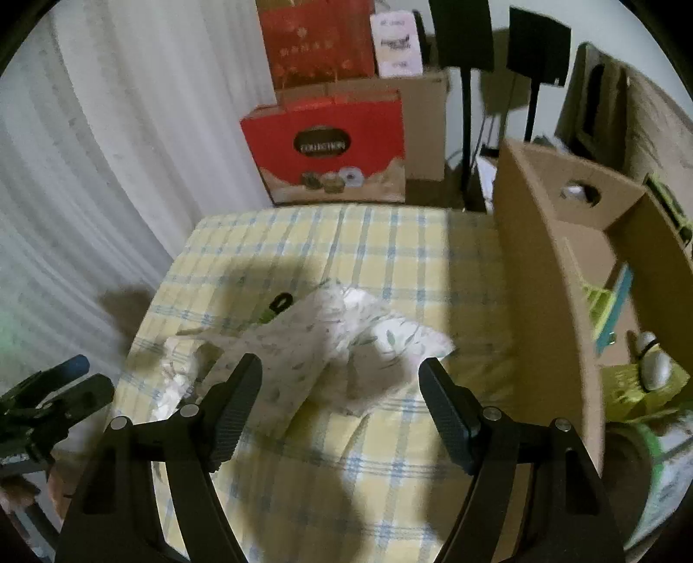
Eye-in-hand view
distance from the spot at (513, 356) to the open cardboard box at (546, 277) (inches): 2.9
estimated 3D distance, the spot at (558, 328) to the spot at (508, 136) (inches): 37.8
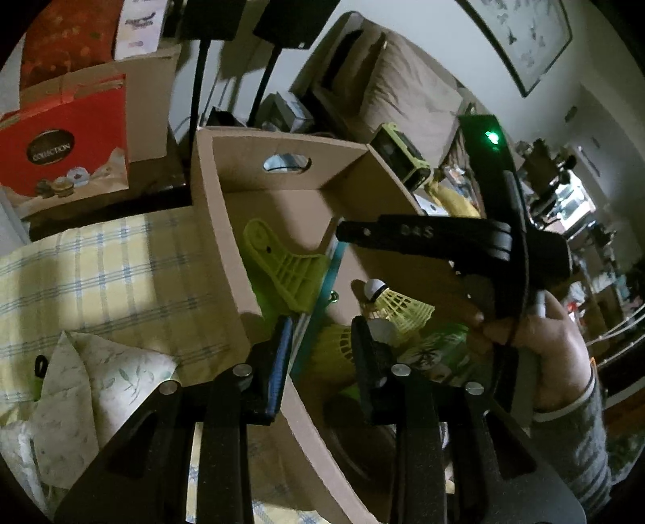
distance from the yellow plastic shuttlecock at (397, 308) to the open brown cardboard box at (218, 210) (inches): 8.0
estimated 3D distance, the spot at (118, 153) to the spot at (286, 469) (inches): 21.4
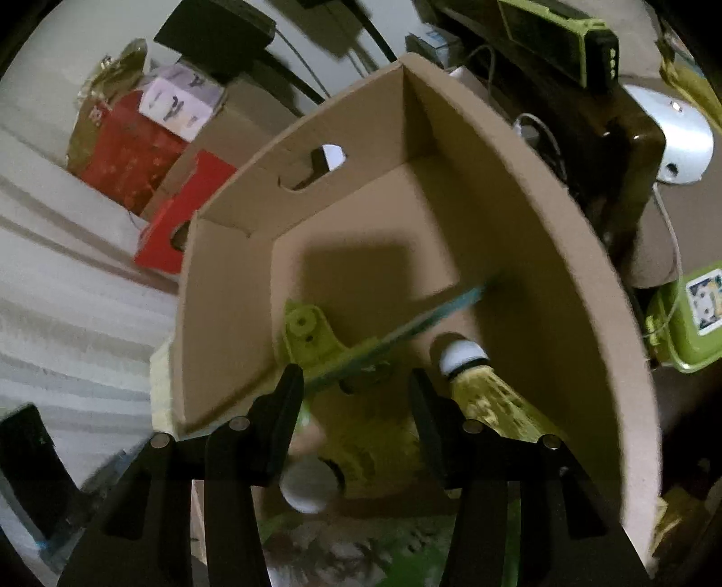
distance from the squeegee at (316, 339) to the box at (564, 271) (inches): 6.4
estimated 3D distance, the spot at (427, 159) to the spot at (120, 298) (inches): 23.6
